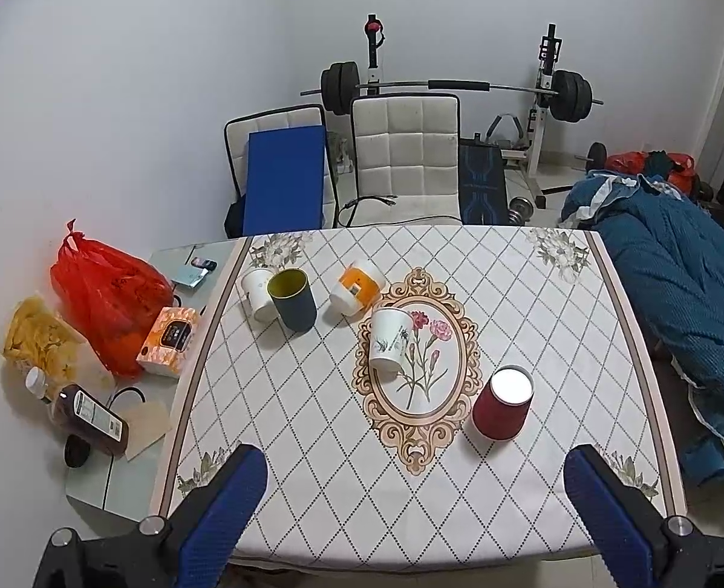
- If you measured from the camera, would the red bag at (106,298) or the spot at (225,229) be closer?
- the red bag at (106,298)
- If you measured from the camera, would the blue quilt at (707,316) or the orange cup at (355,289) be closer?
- the orange cup
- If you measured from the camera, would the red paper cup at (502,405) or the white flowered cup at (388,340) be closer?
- the red paper cup
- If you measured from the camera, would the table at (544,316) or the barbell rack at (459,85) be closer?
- the table
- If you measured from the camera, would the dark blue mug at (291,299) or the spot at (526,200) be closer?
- the dark blue mug at (291,299)
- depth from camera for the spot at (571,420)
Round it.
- roughly 51 cm
